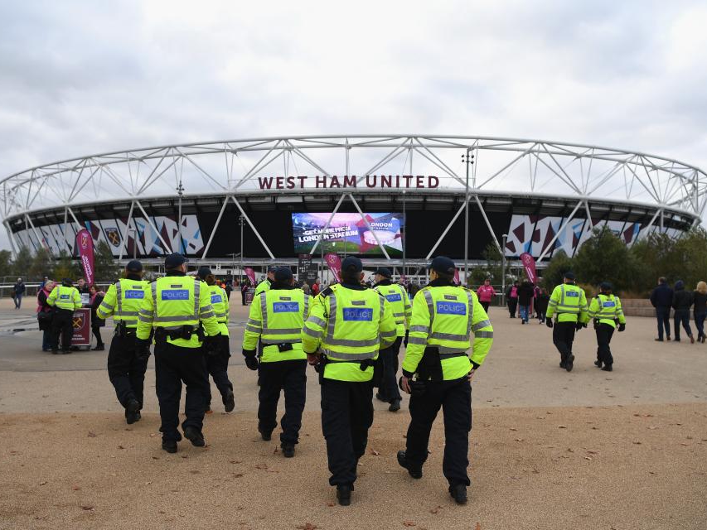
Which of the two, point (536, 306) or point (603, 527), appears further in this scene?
point (536, 306)

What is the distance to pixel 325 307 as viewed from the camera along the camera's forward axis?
5.14 m

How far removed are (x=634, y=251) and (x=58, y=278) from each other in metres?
39.5

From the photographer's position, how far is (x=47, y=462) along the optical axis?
5.49 metres

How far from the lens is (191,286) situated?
6.15 m

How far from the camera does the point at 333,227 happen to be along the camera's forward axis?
60744mm

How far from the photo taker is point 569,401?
27.5ft

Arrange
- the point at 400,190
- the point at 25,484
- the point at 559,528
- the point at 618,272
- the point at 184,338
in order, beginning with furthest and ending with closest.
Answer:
the point at 400,190, the point at 618,272, the point at 184,338, the point at 25,484, the point at 559,528

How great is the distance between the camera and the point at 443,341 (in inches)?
192

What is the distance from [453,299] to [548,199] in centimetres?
5644

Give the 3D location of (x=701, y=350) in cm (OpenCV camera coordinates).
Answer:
(784, 193, 1402)

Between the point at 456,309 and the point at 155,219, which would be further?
the point at 155,219

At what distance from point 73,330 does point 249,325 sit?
9149 millimetres

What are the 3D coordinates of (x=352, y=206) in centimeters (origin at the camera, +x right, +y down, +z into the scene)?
(-8, -566, 6072)

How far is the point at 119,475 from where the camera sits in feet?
17.0

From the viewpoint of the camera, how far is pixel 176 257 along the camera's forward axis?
616 cm

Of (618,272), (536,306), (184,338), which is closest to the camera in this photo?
(184,338)

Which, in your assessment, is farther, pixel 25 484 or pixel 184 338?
pixel 184 338

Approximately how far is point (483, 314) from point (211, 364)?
4.15 m

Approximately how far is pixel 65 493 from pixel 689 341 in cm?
1583

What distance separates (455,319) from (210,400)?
3.98 meters

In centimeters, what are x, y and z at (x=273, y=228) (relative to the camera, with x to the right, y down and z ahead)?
(-798, -358, 6231)

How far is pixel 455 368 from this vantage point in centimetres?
485
